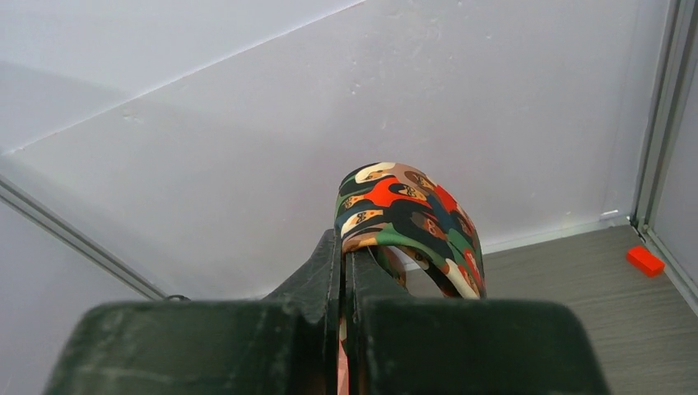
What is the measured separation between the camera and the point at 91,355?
3.1 cm

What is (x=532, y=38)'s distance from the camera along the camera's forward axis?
51.0 centimetres

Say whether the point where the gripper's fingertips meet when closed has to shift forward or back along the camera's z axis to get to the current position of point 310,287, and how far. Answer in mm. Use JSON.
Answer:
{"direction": "back", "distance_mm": 63}

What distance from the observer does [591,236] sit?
2.402ft

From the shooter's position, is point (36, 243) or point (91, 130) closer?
point (91, 130)

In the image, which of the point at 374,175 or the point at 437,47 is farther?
the point at 437,47

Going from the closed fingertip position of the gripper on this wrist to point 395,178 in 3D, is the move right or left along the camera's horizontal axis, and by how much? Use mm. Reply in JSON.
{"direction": "right", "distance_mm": 23}

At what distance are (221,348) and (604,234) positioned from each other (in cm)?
87.6

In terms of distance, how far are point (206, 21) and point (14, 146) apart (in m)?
0.488

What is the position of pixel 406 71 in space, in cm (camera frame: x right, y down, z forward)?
(8.6, -19.7, 55.1)

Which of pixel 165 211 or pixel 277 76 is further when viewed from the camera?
pixel 165 211

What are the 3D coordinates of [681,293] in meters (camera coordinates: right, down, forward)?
(0.564, 0.162, 0.602)

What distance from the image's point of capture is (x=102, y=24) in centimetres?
51.5

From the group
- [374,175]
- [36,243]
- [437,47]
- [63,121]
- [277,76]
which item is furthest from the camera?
[36,243]

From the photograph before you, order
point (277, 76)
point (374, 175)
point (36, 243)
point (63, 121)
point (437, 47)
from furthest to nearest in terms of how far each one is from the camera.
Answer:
point (36, 243) → point (63, 121) → point (277, 76) → point (437, 47) → point (374, 175)

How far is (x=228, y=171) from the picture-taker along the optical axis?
0.700 meters

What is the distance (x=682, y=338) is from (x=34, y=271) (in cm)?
121.4

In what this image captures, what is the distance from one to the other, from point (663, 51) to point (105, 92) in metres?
0.868

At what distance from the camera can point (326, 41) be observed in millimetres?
524

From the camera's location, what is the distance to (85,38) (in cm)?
52.9

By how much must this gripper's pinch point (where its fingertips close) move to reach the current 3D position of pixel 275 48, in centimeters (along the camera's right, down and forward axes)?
(-11.1, -24.2, 38.4)

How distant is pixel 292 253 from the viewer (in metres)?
0.868

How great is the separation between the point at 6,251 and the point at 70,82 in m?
0.402

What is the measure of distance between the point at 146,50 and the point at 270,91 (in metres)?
0.192

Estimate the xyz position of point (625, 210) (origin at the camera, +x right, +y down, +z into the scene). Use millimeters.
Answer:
(573, 24, 734)

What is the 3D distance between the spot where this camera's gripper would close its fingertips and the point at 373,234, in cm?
2.9

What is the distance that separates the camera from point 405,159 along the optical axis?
66.6 centimetres
